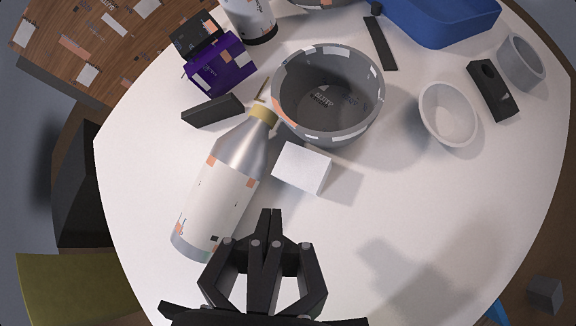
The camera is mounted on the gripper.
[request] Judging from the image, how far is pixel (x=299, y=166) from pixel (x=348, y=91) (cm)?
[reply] 11.2
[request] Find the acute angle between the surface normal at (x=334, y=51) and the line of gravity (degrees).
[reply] 87
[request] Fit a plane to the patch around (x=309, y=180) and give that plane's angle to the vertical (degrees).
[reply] 90
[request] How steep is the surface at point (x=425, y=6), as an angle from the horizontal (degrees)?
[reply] 0
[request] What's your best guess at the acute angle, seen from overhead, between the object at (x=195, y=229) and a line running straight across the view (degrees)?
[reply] 61
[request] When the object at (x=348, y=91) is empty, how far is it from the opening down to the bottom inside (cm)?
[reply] 5.8
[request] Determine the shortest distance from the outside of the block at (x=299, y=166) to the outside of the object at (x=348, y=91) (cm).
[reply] 0.7
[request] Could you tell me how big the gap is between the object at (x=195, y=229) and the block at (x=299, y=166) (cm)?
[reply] 1.0
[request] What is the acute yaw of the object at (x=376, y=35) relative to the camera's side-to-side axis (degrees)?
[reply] 88
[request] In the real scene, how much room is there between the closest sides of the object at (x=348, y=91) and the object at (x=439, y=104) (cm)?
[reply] 4.8
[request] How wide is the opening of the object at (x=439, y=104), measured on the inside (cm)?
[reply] 7.2
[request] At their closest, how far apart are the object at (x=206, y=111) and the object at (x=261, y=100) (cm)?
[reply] 1.5
